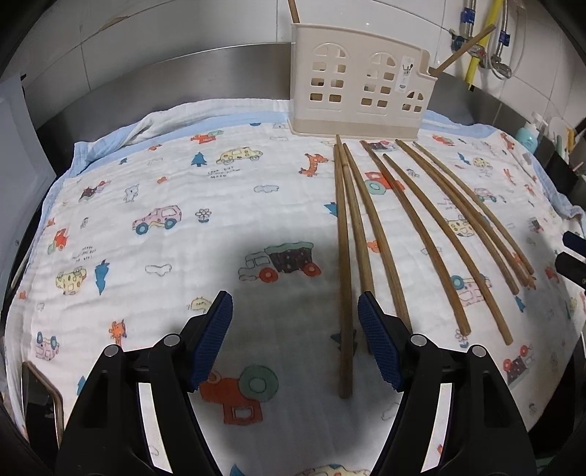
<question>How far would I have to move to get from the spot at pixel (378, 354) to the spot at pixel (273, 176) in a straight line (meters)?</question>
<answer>About 0.17 m.</answer>
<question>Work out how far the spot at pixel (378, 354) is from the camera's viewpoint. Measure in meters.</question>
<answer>Somewhere near 0.08 m.</answer>
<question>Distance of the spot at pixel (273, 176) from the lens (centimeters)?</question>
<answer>21 cm.</answer>
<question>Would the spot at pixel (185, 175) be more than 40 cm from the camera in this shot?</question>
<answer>No</answer>
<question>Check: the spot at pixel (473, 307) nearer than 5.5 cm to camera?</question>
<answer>No</answer>
